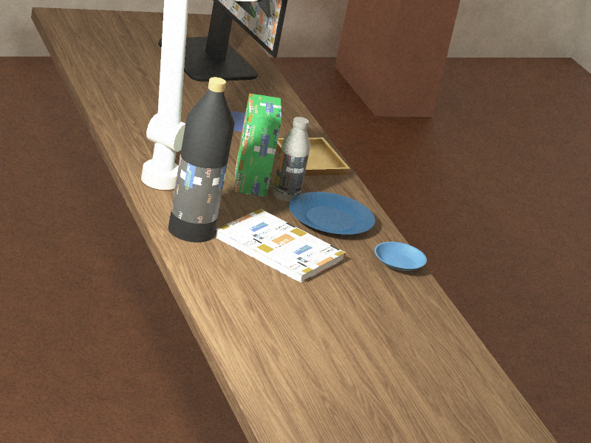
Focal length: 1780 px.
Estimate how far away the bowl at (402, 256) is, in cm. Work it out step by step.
Real span ≈ 9.9 cm
Endpoints: (375, 250), (426, 262)
Apparent span = √((426 - 375)² + (262 - 250)²) = 52 px
Distance from the camera = focal length · real span / apparent span = 1780 · 9.9 / 52 = 338.9 cm
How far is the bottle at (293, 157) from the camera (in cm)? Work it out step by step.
Real span ≈ 17.1 cm
Endpoints: (285, 200), (301, 117)
Apparent span = √((301 - 285)² + (200 - 117)²) = 85 px
Distance from the camera = focal length · real span / apparent span = 1780 · 17.1 / 85 = 358.1 cm
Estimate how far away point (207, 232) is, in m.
3.316
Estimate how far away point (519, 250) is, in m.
5.429
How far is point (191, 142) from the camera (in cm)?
322.8
